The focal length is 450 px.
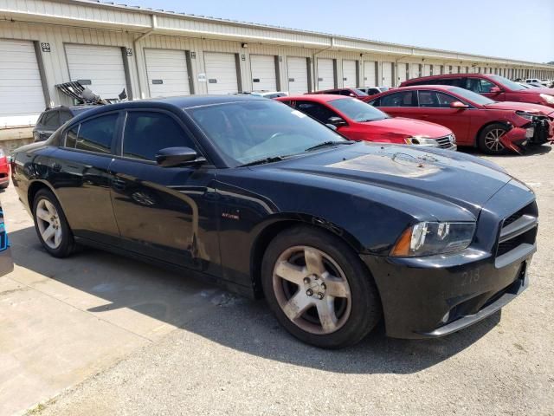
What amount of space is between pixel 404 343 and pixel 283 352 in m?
0.75

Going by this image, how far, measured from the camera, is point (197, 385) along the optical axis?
253 cm

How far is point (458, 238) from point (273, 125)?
185 cm

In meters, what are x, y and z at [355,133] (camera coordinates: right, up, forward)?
(1.32, 1.25, 7.66)

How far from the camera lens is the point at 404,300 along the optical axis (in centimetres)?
241

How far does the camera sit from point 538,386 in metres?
2.34

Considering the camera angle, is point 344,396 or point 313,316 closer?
point 344,396

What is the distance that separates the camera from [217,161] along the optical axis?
10.5 feet

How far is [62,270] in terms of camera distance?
14.4 feet

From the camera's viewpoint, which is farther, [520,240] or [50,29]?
[50,29]

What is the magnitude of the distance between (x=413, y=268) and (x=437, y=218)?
30 cm

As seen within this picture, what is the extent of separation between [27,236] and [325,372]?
15.2 feet

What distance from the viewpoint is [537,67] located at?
65812 millimetres

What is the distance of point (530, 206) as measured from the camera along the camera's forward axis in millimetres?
2967

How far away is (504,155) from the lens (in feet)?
32.3

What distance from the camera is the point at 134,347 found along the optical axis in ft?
9.68

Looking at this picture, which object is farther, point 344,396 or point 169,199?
point 169,199

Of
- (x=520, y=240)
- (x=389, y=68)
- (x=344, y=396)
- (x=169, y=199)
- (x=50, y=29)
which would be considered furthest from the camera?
(x=389, y=68)

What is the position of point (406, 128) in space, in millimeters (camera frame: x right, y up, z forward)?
(2143, 1312, 7504)

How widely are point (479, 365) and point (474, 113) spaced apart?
846 cm

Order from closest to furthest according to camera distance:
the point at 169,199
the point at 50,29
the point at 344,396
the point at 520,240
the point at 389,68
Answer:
1. the point at 344,396
2. the point at 520,240
3. the point at 169,199
4. the point at 50,29
5. the point at 389,68

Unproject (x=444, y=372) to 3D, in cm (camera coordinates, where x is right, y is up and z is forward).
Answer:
(92, -91, 250)

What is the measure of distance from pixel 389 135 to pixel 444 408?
5.74 metres
